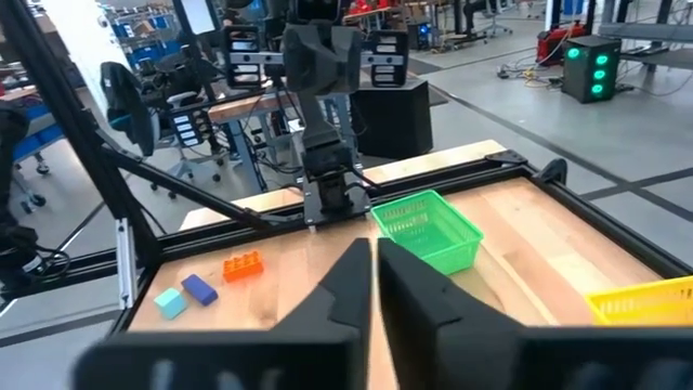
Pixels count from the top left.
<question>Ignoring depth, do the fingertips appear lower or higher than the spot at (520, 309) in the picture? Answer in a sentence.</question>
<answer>In the picture, the fingertips appear higher than the spot at (520, 309).</answer>
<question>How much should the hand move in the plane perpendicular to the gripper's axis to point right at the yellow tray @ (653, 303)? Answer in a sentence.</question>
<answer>Move 29.7 centimetres to the right and 17.0 centimetres down to align with the yellow tray.</answer>
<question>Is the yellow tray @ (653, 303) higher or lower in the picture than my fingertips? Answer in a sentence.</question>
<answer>The yellow tray @ (653, 303) is lower in the picture.</answer>
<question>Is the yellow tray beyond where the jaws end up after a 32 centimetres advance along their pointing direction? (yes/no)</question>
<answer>No</answer>
